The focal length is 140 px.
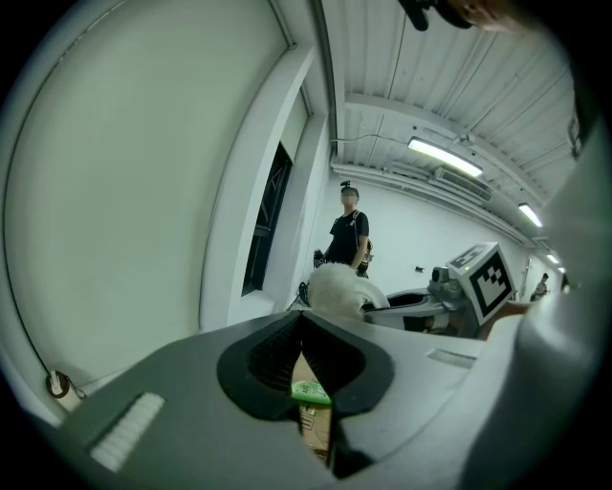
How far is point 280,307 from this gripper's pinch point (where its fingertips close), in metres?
1.62

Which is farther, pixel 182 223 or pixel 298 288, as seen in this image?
pixel 298 288

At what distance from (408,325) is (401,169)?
2.90 metres

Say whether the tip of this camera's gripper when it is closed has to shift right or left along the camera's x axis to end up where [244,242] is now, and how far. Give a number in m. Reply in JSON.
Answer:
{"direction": "left", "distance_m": 0.291}

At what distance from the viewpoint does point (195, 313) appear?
0.64 metres

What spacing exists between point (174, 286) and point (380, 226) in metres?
3.03

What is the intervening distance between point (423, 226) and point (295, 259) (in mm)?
2784

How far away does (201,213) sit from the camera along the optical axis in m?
0.57

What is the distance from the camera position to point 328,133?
67.37 inches

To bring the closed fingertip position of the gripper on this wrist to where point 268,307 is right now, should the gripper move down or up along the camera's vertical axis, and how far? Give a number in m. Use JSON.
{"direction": "down", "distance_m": 0.530}

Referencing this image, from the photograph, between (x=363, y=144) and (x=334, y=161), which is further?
(x=334, y=161)

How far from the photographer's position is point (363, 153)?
7.349 ft

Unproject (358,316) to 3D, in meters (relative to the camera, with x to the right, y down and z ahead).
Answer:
(0.068, 0.092, 0.165)

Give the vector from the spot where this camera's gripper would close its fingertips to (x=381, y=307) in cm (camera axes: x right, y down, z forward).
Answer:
(9.2, 2.9, 5.5)

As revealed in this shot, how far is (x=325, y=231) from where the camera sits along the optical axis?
279.9cm

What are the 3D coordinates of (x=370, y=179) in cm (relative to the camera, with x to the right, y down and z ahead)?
(130.6, -127.7, 255.8)

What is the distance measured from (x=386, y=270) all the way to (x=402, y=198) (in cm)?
150.3

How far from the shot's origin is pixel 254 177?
1.985ft

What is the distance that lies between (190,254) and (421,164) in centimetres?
319.5

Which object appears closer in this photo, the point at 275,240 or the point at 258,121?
the point at 258,121

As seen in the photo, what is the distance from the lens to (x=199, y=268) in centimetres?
62.8

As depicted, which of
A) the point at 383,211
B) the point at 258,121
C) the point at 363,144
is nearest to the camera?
the point at 258,121

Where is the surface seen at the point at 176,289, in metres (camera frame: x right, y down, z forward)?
(-0.580, 0.207, 0.511)

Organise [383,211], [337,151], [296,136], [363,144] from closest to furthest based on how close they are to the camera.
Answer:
[296,136], [363,144], [337,151], [383,211]

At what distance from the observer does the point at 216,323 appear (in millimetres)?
663

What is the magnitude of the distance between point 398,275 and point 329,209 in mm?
1957

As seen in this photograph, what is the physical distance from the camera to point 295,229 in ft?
4.72
